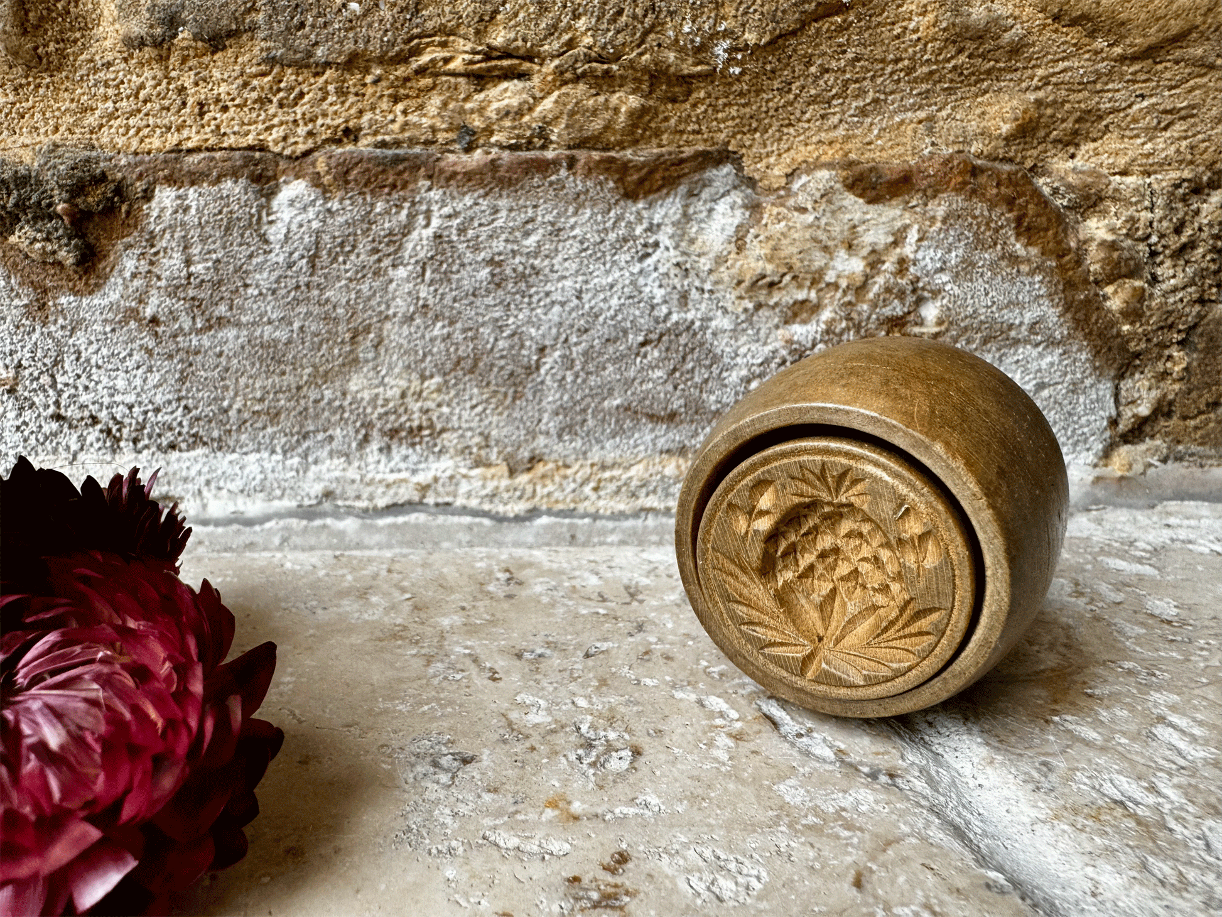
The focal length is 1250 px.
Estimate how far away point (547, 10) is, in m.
0.247
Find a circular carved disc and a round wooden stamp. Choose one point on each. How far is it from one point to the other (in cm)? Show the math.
Circular carved disc: at (834, 569), depth ≈ 19.5 cm
Round wooden stamp: at (874, 526), depth ≈ 18.9 cm
Difference across the image ≈ 0.9 cm
Depth difference = 19.5 - 18.9 = 0.6 cm
Distance = sqrt(difference across the image^2 + depth difference^2) = sqrt(0.9^2 + 0.6^2) = 1.1 cm
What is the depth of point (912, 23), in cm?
24.9
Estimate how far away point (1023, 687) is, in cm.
21.1
